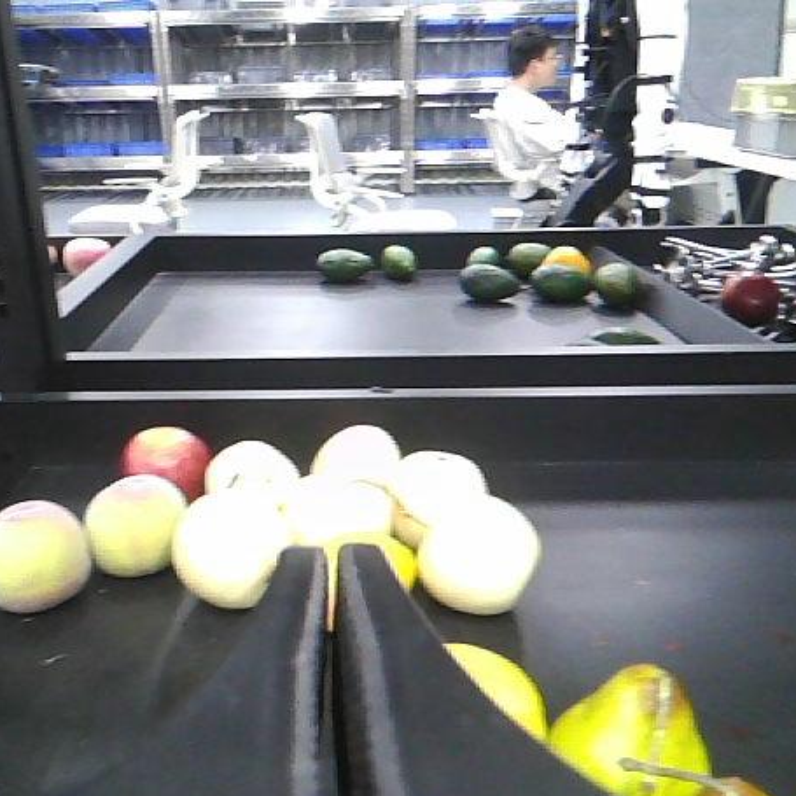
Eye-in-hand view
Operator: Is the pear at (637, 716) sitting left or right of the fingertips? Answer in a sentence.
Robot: Relative to the gripper, the pear at (637, 716) is on the right.
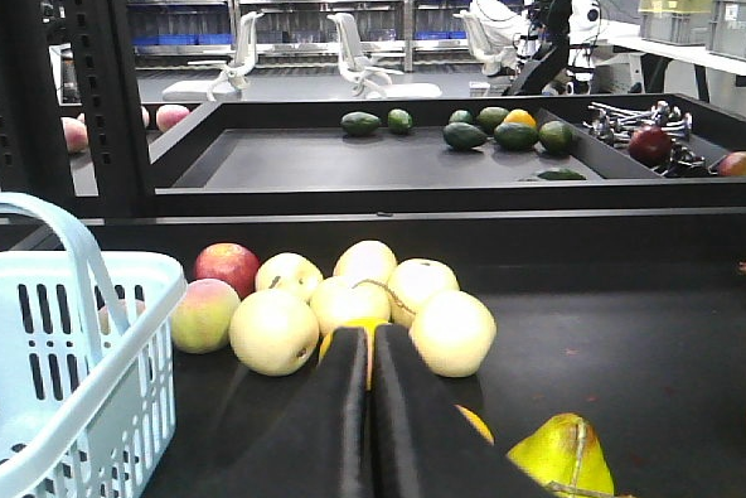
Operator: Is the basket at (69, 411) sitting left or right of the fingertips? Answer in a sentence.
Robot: Relative to the gripper, the basket at (69, 411) is on the left.
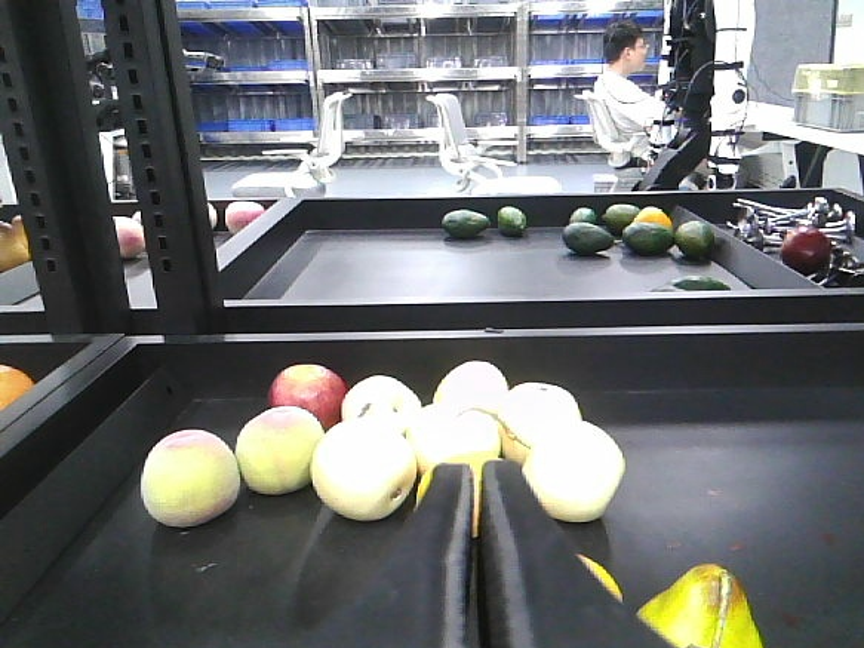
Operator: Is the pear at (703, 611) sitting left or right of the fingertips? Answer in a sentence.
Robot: Relative to the gripper, the pear at (703, 611) is on the right.
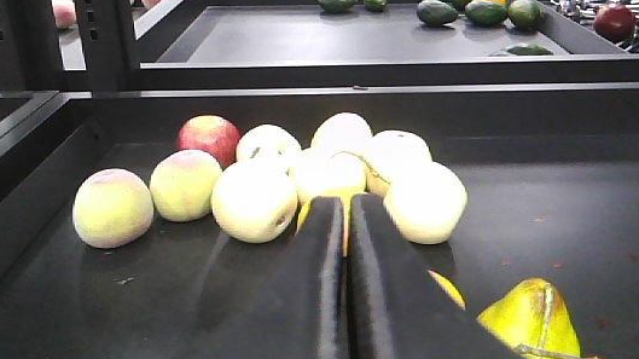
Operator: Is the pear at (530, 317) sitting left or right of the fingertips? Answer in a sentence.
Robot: Relative to the gripper, the pear at (530, 317) is on the right.
